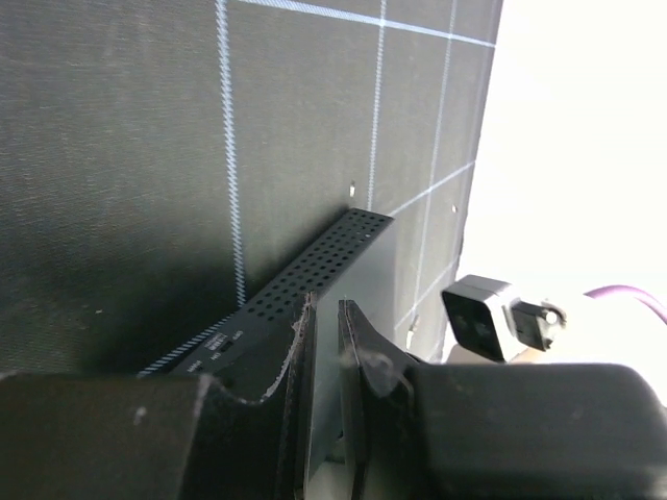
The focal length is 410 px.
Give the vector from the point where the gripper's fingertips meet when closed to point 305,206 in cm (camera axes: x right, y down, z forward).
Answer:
(-0.9, -3.8, 3.1)

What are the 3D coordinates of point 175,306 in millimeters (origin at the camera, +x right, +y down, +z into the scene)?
(-51, 18, 131)

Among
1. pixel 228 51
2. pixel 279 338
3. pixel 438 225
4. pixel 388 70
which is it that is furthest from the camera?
pixel 438 225

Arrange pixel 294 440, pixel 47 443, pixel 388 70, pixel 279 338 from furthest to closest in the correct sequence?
pixel 388 70 > pixel 279 338 > pixel 294 440 > pixel 47 443

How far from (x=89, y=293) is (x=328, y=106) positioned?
0.119 m

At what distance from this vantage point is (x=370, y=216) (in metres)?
0.207

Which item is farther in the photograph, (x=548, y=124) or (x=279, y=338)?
(x=548, y=124)

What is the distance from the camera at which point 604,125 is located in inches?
15.75

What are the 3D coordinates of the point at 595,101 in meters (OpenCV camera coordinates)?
(0.256, -0.148, 0.396)

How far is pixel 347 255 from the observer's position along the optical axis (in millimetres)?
178

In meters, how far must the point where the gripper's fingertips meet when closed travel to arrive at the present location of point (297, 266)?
0.030

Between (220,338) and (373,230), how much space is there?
91mm

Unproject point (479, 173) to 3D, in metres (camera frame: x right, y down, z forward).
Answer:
(0.165, -0.089, 0.462)

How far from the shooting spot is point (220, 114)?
0.127m

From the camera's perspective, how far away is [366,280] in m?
0.192

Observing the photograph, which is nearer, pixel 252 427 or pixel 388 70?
pixel 252 427

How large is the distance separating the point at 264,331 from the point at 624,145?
0.427 meters

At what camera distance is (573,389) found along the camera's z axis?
0.033m

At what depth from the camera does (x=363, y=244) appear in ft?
0.606

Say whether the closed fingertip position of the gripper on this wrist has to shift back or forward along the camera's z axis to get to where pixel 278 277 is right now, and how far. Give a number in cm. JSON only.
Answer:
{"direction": "forward", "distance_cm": 1.9}

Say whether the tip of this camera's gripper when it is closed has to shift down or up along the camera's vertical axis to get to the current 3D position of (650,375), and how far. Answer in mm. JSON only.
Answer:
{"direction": "down", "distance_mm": 124}

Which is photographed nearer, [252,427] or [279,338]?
[252,427]

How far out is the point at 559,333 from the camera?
0.699ft

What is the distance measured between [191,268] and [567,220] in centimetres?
44.3

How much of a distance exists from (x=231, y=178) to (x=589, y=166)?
0.416 metres

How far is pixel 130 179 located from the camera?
107 millimetres

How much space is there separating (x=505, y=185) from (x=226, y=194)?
40.8 cm
